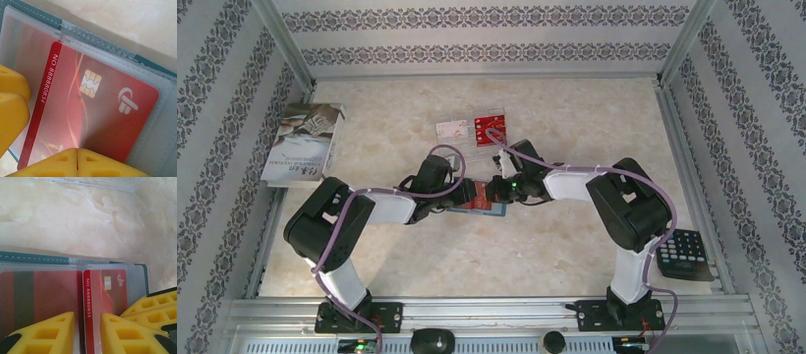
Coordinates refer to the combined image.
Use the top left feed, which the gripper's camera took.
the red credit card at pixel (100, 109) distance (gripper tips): 2.9 centimetres
